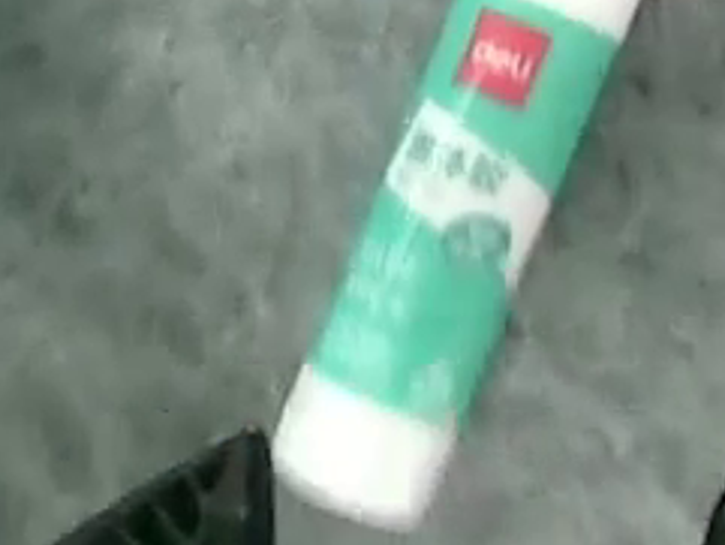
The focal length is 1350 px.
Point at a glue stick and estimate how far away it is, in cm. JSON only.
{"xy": [488, 164], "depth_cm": 15.8}
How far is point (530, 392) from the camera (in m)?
0.178
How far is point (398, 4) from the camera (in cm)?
17.8
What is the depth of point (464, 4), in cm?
16.4
